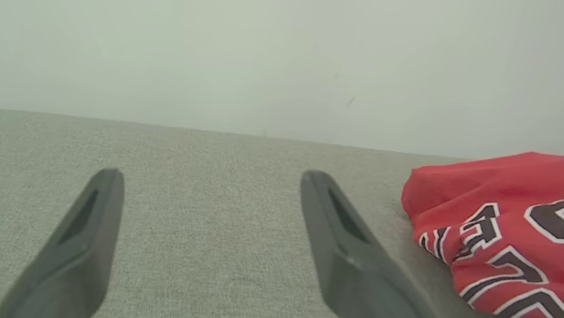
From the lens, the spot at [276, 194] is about 0.377 m away.
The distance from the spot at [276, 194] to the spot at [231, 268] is 0.105 m.
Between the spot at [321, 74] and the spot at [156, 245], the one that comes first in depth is the spot at [156, 245].
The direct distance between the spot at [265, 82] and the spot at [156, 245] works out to 0.417 m.
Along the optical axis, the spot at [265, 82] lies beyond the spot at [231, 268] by 0.377 m.
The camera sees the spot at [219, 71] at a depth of 0.640 m.
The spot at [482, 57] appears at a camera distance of 0.717 m.
